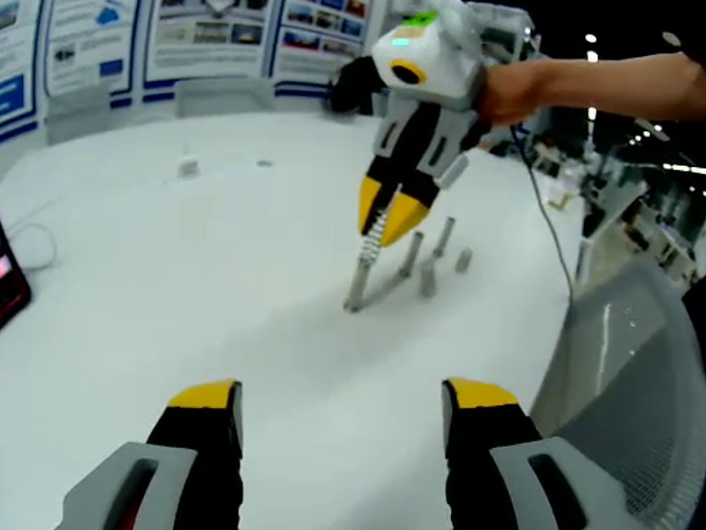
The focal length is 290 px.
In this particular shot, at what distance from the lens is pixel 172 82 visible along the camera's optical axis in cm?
143.5

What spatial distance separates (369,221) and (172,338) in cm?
19.8

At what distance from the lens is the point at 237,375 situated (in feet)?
0.66

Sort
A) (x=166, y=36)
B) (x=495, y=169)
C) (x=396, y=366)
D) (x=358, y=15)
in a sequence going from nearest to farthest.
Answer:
(x=396, y=366)
(x=495, y=169)
(x=166, y=36)
(x=358, y=15)

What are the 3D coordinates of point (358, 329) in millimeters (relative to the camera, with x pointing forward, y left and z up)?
(269, -5, -61)

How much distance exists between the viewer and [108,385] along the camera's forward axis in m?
0.15

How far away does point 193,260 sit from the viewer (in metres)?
0.29

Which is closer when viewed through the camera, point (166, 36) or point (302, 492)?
point (302, 492)

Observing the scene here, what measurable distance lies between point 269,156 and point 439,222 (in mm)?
390

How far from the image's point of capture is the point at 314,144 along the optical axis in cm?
74.3

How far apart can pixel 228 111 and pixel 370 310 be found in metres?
1.04

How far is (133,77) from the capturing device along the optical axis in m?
1.20

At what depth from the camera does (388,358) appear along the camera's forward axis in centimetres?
24.9

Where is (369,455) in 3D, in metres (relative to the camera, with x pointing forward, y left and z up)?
(0.174, -0.013, -0.135)

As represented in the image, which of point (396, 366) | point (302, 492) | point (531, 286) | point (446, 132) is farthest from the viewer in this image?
point (531, 286)

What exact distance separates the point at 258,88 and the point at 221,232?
945 millimetres

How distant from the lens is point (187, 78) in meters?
1.49

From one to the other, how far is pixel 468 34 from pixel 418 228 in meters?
0.34

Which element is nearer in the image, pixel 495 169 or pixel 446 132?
pixel 446 132

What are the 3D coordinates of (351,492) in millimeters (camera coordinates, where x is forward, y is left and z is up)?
(150, -2, -151)

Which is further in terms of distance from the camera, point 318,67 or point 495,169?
point 318,67

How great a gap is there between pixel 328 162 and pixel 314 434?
58.1 cm

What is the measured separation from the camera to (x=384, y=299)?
1.016ft
